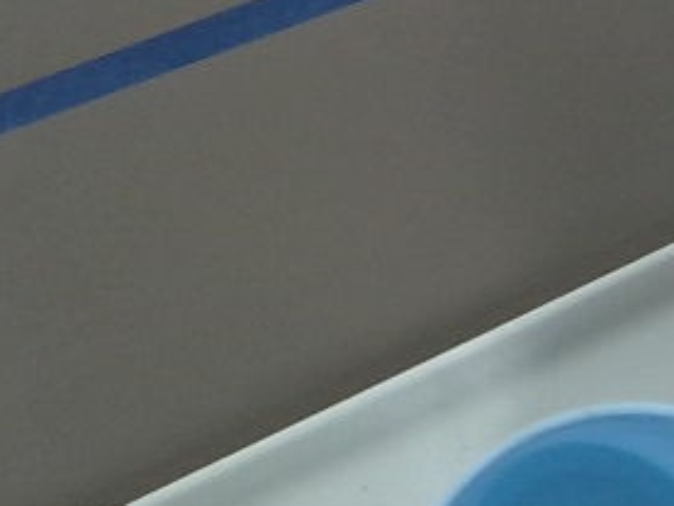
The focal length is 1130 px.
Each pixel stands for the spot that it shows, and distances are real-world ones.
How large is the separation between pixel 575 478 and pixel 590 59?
0.318ft

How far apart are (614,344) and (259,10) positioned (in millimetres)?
116

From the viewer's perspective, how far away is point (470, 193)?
26.2 cm

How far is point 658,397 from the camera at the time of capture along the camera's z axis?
251mm

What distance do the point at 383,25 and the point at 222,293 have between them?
0.074m

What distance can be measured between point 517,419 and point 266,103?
94 mm

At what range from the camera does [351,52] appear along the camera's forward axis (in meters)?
0.270

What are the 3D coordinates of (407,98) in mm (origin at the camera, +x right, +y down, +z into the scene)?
(17, -37, 267)

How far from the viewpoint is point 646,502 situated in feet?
0.806

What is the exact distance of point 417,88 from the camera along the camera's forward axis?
267 millimetres

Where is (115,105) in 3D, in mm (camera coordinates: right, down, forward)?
(-53, -35, 274)

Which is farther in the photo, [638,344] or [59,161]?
[59,161]

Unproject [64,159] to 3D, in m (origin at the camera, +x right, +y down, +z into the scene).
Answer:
(-0.065, -0.022, 0.273)

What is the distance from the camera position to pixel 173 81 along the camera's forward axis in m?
0.273

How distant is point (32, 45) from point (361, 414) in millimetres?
120

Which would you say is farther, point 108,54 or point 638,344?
point 108,54

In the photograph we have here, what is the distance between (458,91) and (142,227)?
8.1cm

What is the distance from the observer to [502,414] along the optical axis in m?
0.254

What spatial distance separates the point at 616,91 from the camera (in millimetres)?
262

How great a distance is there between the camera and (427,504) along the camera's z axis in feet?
0.830
